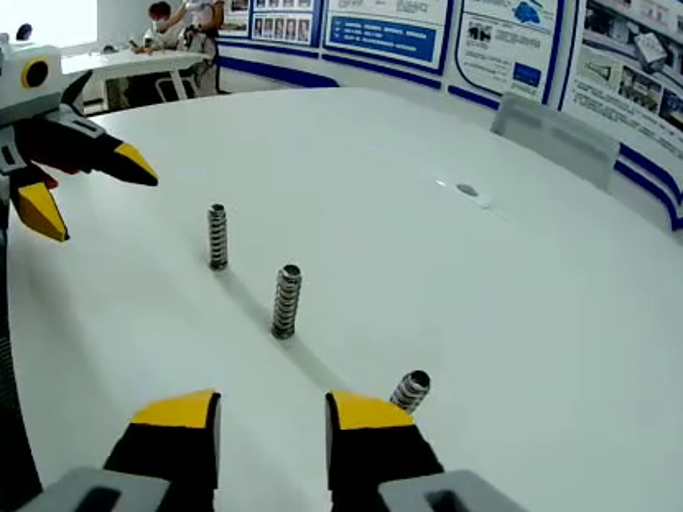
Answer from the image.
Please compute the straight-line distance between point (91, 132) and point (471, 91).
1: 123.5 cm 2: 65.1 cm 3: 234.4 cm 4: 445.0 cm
3: 234.4 cm
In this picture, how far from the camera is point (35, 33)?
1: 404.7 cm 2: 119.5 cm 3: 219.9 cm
3: 219.9 cm
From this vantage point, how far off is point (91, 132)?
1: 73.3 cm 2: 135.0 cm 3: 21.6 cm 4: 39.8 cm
3: 21.6 cm
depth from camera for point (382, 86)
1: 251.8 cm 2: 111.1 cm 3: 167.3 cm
1: 251.8 cm
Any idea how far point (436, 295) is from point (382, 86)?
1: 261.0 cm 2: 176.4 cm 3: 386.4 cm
1: 261.0 cm
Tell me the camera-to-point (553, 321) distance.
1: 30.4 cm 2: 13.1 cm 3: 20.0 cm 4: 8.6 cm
1: 30.4 cm
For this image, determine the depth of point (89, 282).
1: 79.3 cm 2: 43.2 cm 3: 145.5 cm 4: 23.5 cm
4: 23.5 cm
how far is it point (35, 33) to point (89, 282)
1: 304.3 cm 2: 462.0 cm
2: 462.0 cm
